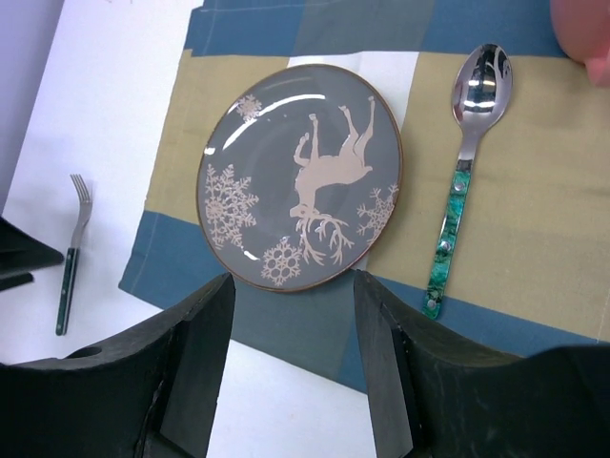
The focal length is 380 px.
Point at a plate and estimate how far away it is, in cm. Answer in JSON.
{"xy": [299, 176], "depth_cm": 35.6}
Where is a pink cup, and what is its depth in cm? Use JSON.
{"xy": [581, 21], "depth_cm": 22.5}
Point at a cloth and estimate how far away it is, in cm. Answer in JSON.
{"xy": [528, 291], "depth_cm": 26.1}
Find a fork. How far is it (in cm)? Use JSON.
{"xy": [86, 202], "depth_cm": 50.9}
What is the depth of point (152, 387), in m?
0.071
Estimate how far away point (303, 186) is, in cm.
35.2
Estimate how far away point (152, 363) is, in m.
0.073
